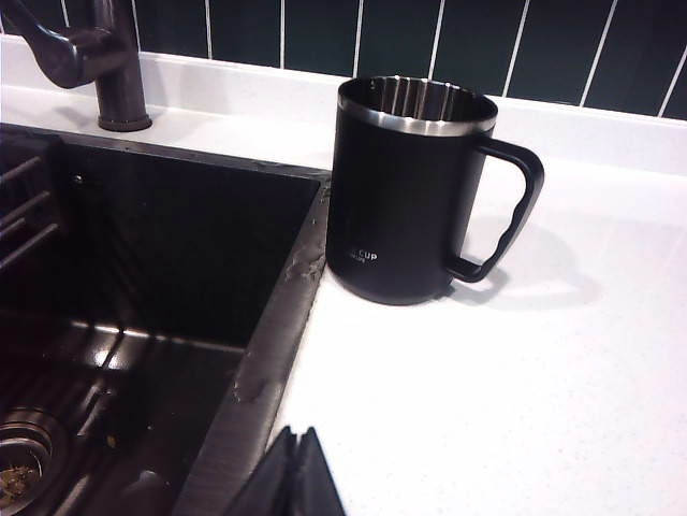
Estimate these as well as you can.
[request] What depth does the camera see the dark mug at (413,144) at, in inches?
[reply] The depth is 9.1in.
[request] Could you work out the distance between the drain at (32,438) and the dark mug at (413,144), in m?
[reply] Looks like 0.416m.
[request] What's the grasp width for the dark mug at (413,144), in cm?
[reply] I'd say 10.6cm.
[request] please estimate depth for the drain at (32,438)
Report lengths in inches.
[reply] The camera is 16.6in from the drain at (32,438).
